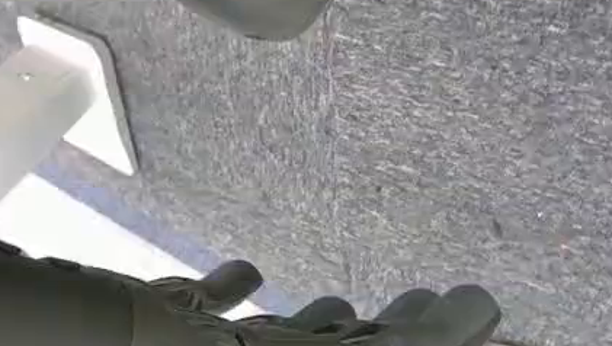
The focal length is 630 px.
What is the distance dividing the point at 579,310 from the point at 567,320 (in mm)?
31

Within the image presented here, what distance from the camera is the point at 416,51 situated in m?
0.743

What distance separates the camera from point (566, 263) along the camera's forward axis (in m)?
0.779

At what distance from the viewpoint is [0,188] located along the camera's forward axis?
1.127 meters

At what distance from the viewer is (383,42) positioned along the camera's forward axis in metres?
0.765

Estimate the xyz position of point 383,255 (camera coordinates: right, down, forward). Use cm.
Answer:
(12.1, 12.8, 98.8)

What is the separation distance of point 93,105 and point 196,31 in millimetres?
361

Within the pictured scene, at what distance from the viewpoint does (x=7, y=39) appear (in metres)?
1.353

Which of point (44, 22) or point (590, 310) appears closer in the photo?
point (590, 310)

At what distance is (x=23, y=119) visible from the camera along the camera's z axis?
111.6 cm

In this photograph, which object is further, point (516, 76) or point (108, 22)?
point (108, 22)

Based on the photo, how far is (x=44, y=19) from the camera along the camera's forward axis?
3.897ft

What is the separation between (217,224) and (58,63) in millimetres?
432

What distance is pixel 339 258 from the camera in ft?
3.477

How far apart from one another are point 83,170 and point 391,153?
2.826 ft

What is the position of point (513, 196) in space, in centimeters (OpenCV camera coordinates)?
(25.8, 2.9, 77.4)

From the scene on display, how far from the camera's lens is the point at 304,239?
3.571 ft

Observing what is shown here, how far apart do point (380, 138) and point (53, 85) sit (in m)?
0.656

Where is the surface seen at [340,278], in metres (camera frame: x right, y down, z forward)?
(0.061, 0.180, 1.087)

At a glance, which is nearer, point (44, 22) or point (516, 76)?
point (516, 76)

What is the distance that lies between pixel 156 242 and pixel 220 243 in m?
0.229
